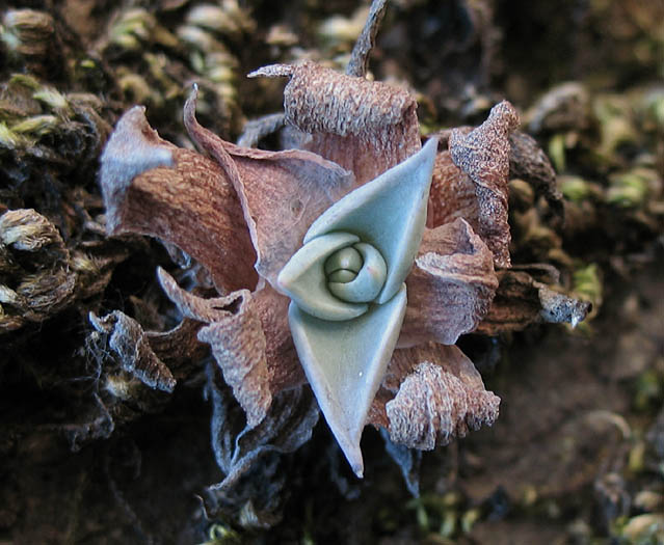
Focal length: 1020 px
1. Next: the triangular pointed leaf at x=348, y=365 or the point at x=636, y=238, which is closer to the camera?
That's the triangular pointed leaf at x=348, y=365.
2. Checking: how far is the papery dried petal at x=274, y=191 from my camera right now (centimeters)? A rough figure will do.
I'd say 9cm.
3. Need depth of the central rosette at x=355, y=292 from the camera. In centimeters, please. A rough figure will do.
About 8cm.
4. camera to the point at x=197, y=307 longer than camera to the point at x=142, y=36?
no
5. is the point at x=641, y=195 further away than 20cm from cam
no
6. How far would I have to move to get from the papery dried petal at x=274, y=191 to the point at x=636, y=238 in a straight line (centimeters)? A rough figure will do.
approx 5cm
